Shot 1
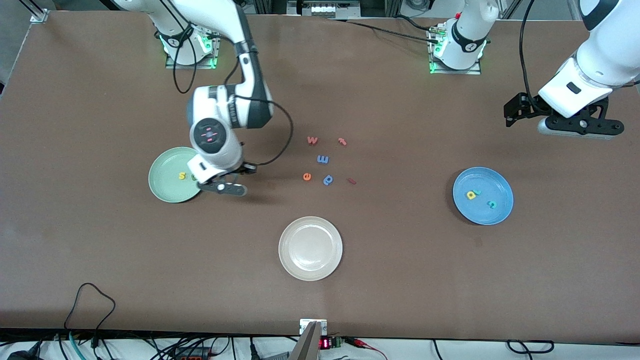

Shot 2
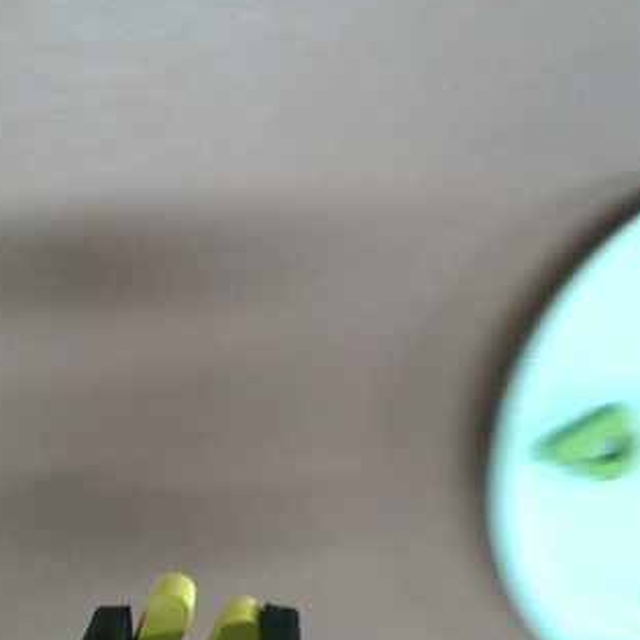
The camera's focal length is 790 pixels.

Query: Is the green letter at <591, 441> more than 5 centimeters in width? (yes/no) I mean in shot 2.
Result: no
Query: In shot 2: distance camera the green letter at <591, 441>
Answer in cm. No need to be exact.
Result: 27 centimeters
